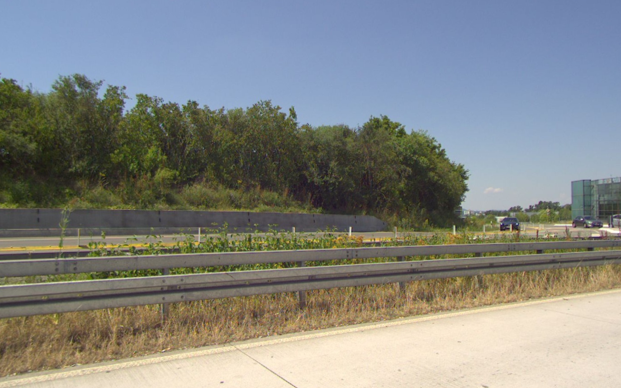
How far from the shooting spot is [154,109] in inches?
954

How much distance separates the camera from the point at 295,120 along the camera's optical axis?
28.6 meters

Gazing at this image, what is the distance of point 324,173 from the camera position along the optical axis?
29.1m

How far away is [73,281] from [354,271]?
3.97 m

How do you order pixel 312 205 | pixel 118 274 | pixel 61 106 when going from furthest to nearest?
pixel 312 205 > pixel 61 106 > pixel 118 274

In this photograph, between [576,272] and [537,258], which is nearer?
[537,258]

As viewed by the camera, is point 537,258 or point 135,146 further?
point 135,146

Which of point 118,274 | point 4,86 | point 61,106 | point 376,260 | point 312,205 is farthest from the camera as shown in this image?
point 312,205

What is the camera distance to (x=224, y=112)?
93.2ft

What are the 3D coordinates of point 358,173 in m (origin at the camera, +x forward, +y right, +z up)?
(35.37, 3.74, 1.52)

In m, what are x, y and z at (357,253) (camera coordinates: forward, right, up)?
(6.99, 0.72, -0.90)

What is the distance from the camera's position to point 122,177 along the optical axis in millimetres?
20924

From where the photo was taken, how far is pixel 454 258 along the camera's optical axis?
7930 millimetres

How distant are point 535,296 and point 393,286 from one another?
8.23 feet

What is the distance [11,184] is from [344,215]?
1951cm

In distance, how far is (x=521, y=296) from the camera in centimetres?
806

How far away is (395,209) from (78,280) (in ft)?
106

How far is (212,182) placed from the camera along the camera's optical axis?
2504 cm

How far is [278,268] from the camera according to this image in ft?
19.4

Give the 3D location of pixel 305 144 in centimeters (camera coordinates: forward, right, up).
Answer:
(3080, -39, 324)

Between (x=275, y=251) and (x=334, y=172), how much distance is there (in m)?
22.9

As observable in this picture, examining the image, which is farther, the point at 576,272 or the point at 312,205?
the point at 312,205

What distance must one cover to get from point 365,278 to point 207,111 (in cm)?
2286
